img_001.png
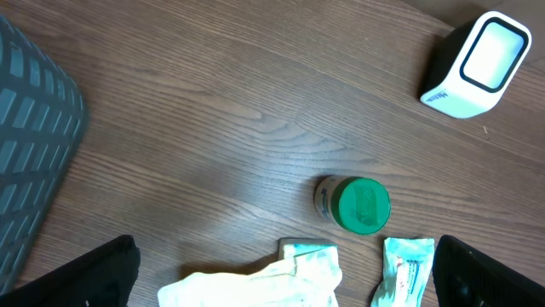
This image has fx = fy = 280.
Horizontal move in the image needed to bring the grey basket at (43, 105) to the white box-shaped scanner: right.
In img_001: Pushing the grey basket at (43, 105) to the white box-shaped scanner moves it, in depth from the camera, farther
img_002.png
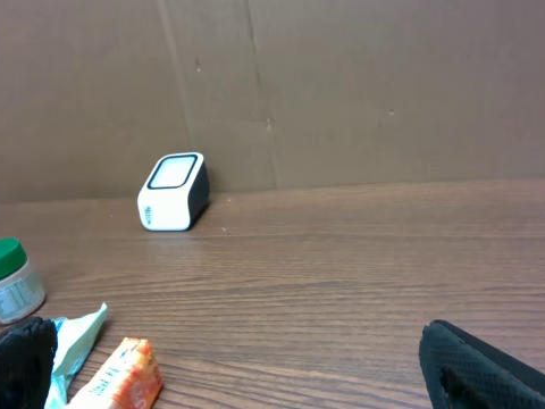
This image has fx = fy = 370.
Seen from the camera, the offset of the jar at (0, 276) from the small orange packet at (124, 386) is 7.3 in to the left, 2.0 in up and 5.6 in forward.
